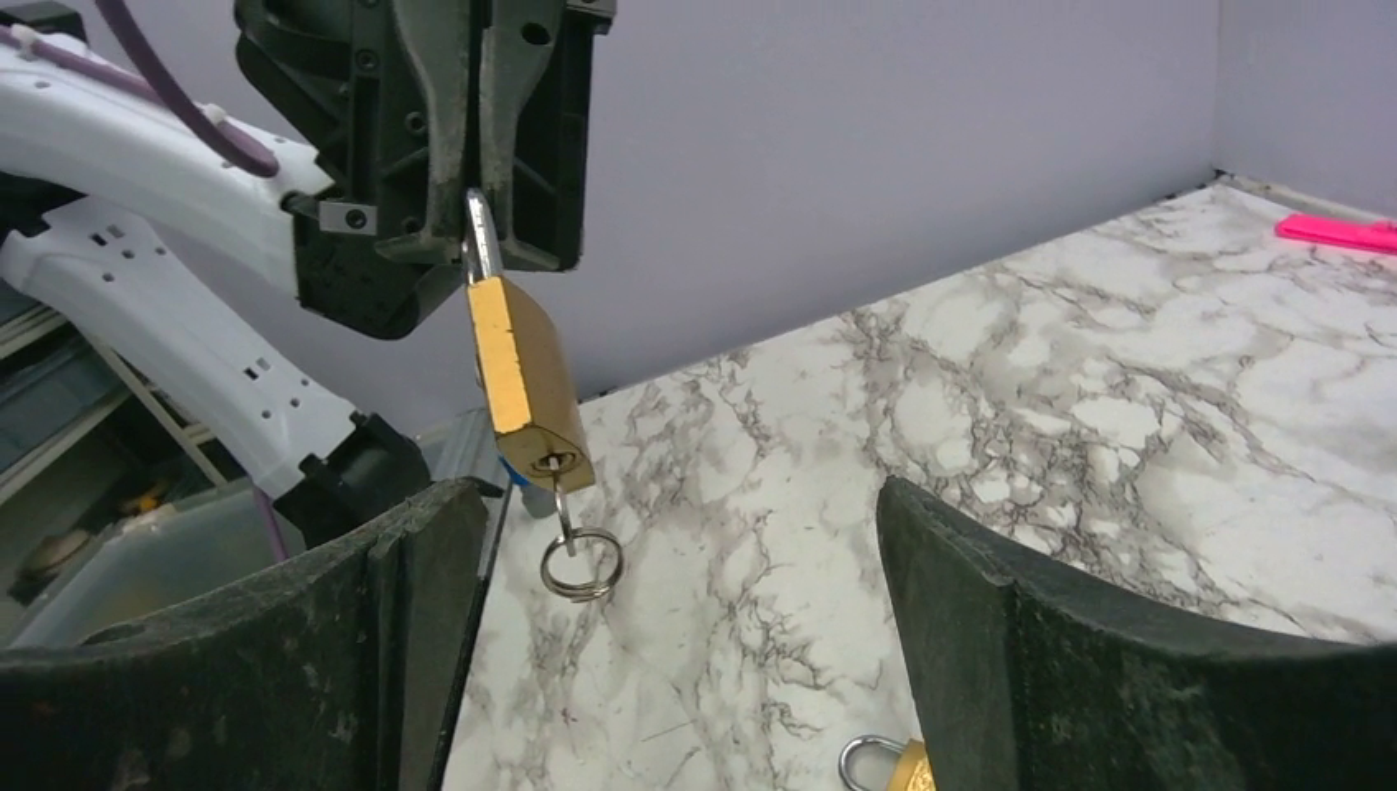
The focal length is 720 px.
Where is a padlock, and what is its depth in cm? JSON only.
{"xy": [526, 379], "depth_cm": 12.0}
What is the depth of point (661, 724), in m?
0.388
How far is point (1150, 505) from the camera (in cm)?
39.7
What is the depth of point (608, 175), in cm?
67.8
